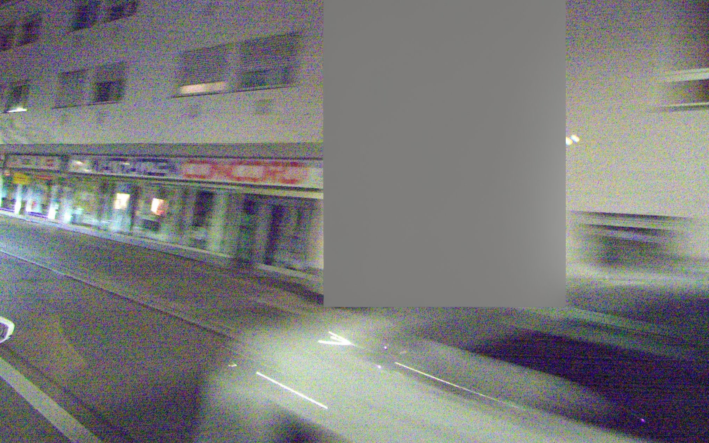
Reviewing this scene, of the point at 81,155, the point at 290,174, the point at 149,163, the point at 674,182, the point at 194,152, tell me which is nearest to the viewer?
the point at 674,182

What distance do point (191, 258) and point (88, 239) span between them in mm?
4685

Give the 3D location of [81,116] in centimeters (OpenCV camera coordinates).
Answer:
(-972, -393, 1292)

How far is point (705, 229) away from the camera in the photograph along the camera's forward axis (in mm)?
4514

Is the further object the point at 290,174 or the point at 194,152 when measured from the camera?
the point at 194,152

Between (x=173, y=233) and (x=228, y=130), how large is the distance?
5189mm

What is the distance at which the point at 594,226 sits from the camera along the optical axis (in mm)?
5481

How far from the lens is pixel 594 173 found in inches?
205

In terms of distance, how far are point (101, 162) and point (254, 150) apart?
28.3 ft

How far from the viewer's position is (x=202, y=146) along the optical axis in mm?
10223

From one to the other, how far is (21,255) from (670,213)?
12175 millimetres

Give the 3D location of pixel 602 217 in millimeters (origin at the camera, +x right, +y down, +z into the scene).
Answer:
(3542, -186, 5237)

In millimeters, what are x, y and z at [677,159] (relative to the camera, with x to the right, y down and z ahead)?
(4175, -902, 4736)

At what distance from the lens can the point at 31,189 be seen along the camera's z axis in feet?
56.0

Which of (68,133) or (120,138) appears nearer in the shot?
(120,138)

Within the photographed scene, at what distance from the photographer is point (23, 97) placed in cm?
1541

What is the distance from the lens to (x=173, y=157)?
12751mm

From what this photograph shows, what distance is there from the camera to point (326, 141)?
26.1 feet

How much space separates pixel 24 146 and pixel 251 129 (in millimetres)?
12399

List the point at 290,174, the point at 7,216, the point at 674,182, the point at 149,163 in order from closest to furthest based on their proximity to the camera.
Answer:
1. the point at 674,182
2. the point at 290,174
3. the point at 149,163
4. the point at 7,216

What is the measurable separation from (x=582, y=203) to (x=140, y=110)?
12.2 metres

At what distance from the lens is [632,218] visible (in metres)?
5.03

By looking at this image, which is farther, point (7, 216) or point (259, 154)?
point (7, 216)
